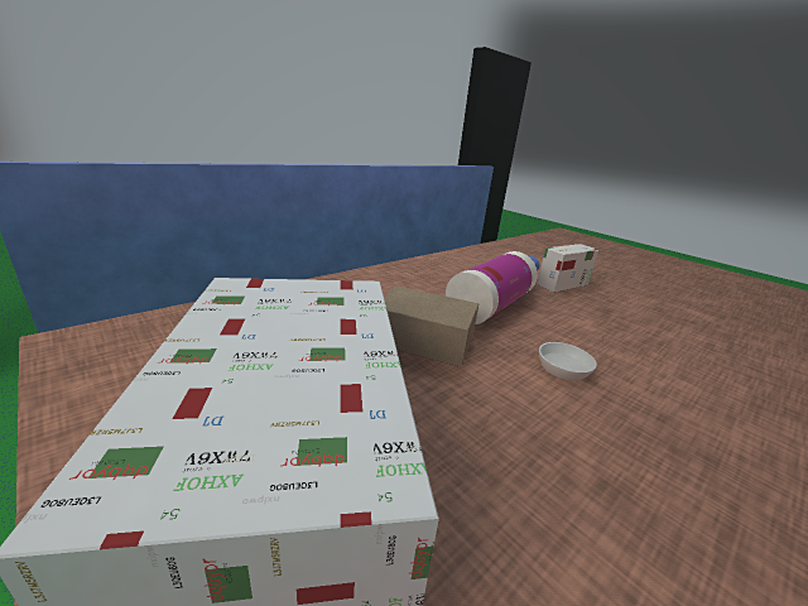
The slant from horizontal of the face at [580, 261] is 90°.
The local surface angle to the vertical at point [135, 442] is 90°.
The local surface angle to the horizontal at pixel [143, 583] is 90°.
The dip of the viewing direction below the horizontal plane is 25°.
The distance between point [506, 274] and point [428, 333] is 16 cm.
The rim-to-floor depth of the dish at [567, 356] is 1 cm.
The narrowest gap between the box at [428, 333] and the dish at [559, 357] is 8 cm.
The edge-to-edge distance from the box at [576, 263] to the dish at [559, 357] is 20 cm.
